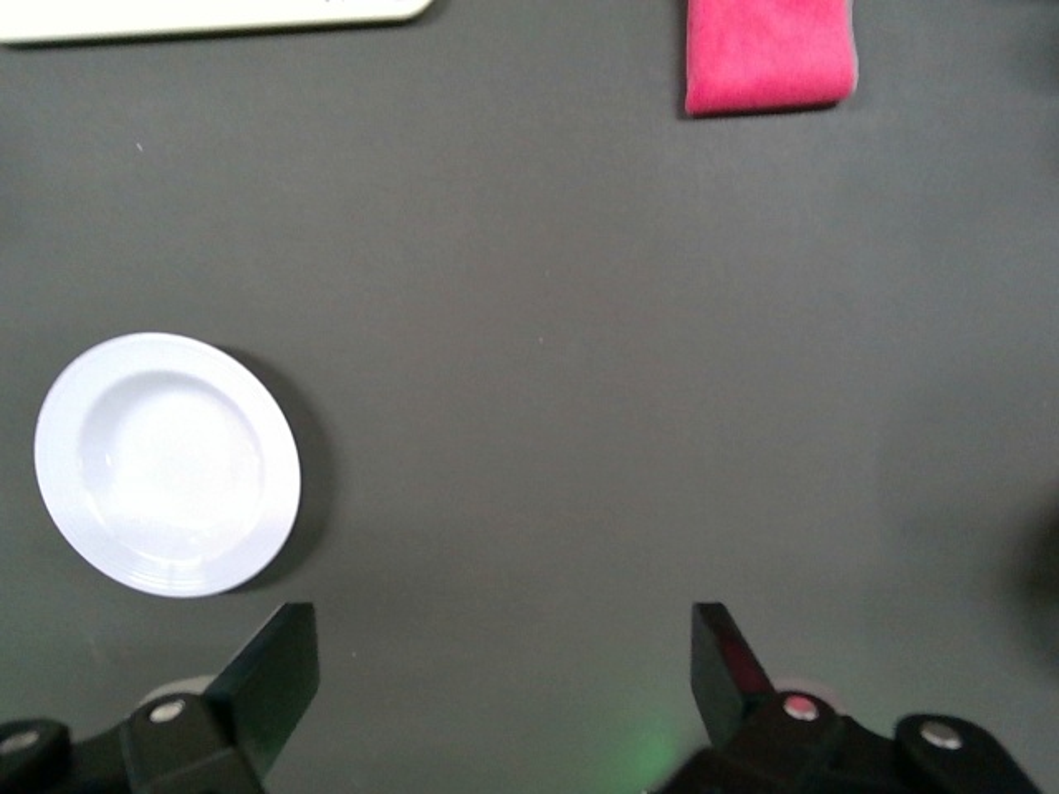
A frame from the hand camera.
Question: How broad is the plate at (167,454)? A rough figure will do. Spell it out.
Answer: Twenty-two centimetres.

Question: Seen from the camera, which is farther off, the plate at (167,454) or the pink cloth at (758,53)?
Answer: The plate.

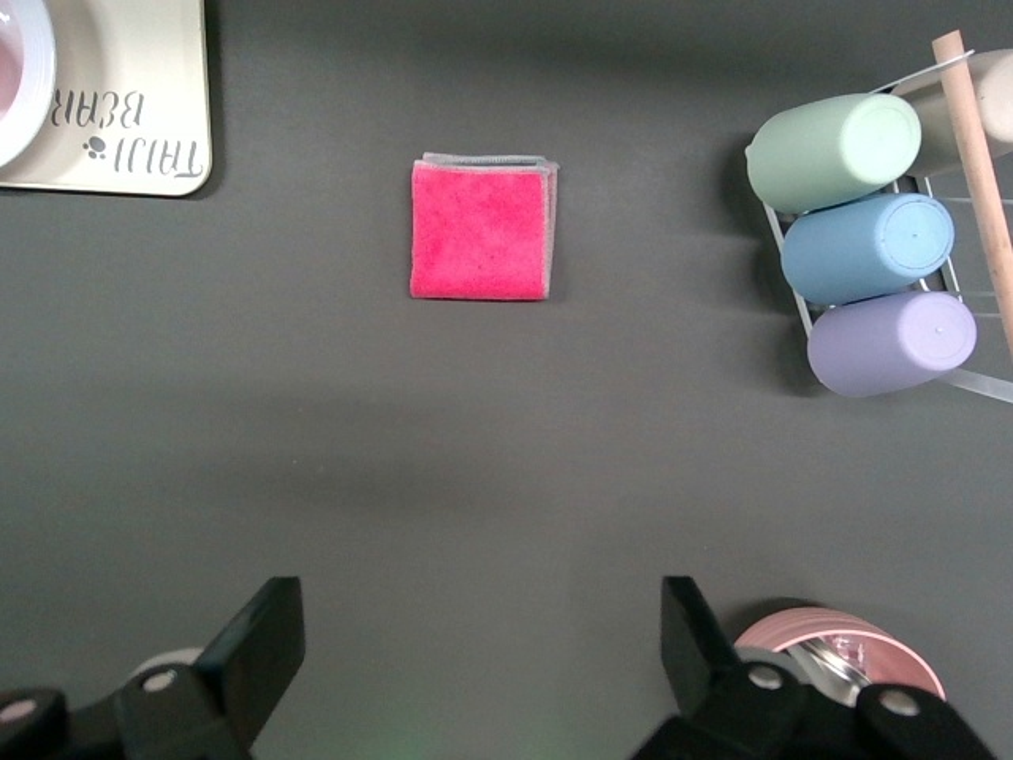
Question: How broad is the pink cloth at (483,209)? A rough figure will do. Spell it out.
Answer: Twelve centimetres.

